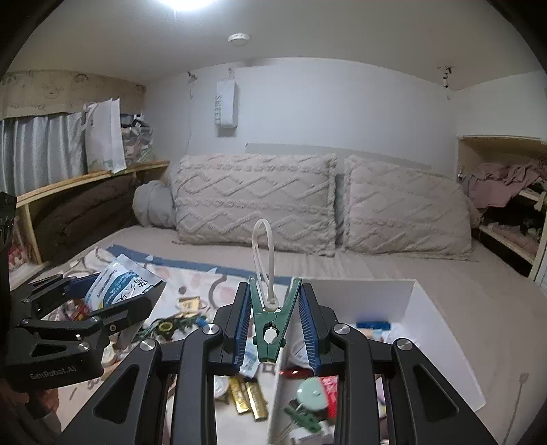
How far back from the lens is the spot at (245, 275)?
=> 55.8 cm
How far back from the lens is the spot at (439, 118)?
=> 88.5 cm
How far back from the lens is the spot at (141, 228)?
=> 91.6 cm
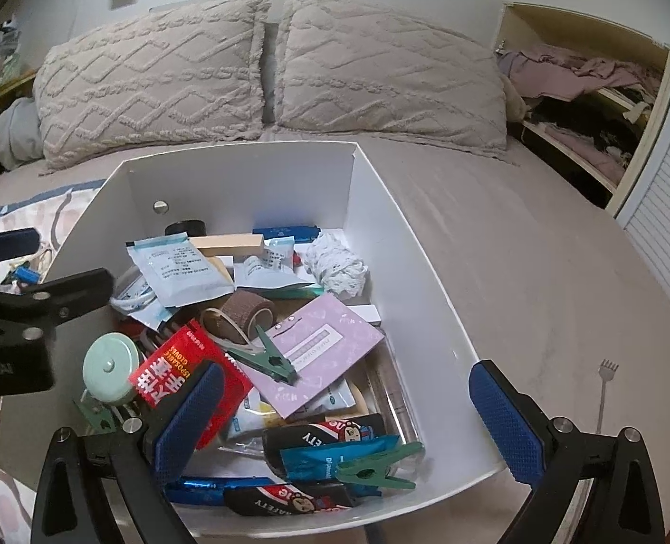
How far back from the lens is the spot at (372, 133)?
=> 66.8 cm
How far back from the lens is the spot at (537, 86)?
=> 69.8 cm
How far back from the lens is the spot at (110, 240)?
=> 22.3 cm
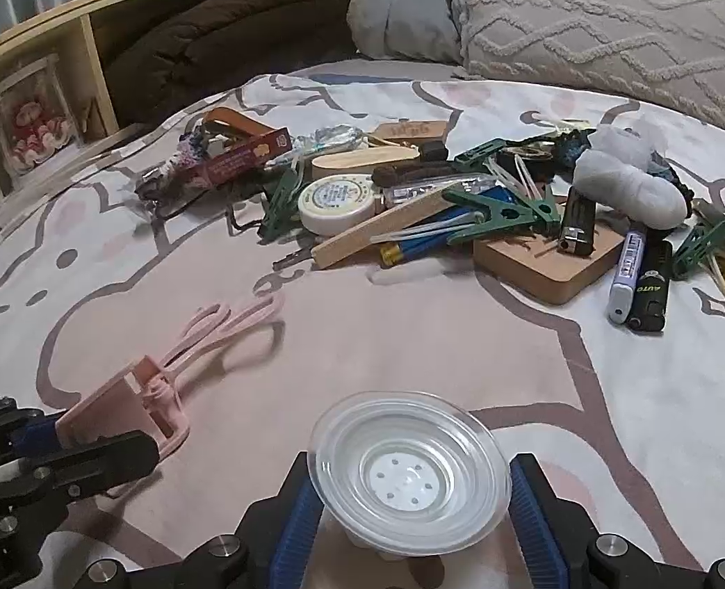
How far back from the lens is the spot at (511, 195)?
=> 24.1 cm
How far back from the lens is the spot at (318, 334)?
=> 20.5 cm
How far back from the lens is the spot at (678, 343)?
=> 16.2 cm
